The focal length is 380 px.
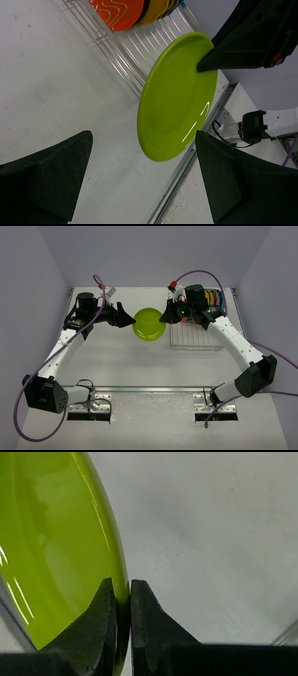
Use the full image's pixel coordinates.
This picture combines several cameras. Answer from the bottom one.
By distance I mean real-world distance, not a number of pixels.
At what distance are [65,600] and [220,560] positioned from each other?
22.9 centimetres

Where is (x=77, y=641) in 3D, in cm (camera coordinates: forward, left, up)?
(8.6, 1.6, -1.7)

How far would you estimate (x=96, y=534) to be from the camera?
17.1 cm

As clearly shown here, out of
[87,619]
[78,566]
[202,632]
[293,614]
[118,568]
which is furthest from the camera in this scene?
[202,632]

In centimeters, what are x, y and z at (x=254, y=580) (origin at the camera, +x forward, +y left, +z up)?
(38.9, -10.6, -1.5)

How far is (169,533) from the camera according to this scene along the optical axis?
16.68 inches

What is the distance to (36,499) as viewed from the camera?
20.1 centimetres

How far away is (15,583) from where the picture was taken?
22.6cm

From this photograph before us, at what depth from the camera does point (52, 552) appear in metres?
0.21

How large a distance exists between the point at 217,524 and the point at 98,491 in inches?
11.59

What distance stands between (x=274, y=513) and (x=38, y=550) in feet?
0.84

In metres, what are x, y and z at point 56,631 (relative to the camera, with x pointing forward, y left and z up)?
(0.212, 0.052, -0.037)

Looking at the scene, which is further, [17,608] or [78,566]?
[17,608]

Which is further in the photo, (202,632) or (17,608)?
(202,632)

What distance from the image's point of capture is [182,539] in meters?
0.42

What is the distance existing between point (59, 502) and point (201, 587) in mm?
251

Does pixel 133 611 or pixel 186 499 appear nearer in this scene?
pixel 133 611

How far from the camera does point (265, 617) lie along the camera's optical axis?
1.265 feet

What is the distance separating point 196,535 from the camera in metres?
0.41

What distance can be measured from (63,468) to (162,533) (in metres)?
0.26

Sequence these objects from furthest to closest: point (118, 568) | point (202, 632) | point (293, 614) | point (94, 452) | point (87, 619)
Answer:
point (94, 452) → point (202, 632) → point (293, 614) → point (118, 568) → point (87, 619)

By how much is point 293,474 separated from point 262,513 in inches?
1.87

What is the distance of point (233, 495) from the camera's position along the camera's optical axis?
397 millimetres
